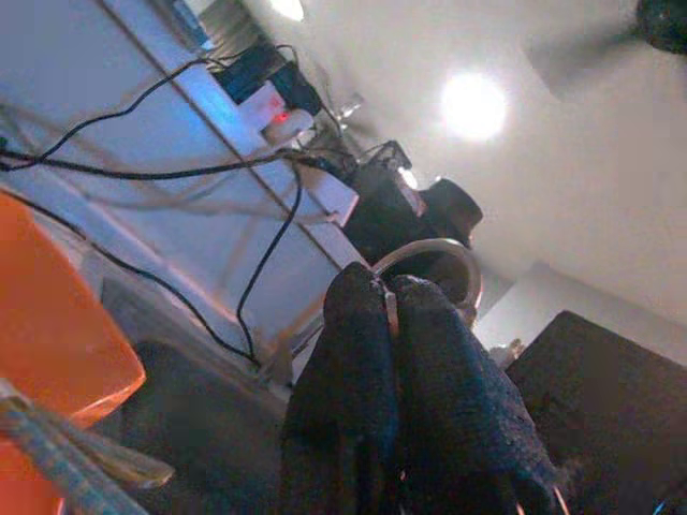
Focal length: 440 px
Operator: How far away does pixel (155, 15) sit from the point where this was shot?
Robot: From the viewpoint of this photo, pixel (155, 15) is 0.413 m away.
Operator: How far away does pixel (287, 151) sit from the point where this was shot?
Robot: From the viewpoint of this photo, pixel (287, 151) is 0.538 m away.
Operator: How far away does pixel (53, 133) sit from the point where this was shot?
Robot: From the viewpoint of this photo, pixel (53, 133) is 0.434 m away.
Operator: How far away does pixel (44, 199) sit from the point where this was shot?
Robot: From the viewpoint of this photo, pixel (44, 199) is 0.461 m away.
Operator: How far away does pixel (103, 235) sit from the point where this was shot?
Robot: From the viewpoint of this photo, pixel (103, 235) is 0.498 m away.
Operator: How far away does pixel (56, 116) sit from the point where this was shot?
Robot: From the viewpoint of this photo, pixel (56, 116) is 0.426 m away.
